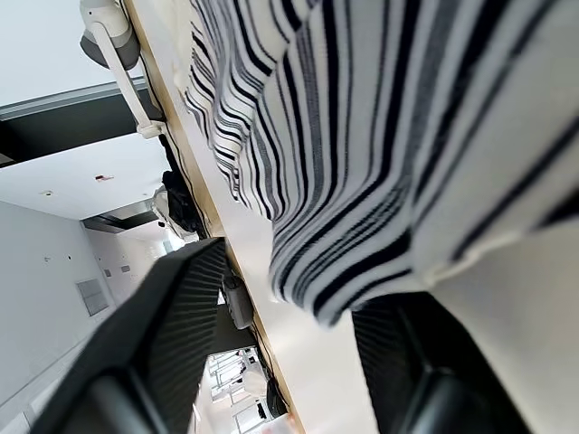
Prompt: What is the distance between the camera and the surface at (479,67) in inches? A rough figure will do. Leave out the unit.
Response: 2

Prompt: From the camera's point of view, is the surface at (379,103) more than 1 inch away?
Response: yes

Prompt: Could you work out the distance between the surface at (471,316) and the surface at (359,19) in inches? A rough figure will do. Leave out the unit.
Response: 3

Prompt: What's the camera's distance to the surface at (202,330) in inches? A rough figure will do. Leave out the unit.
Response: 3

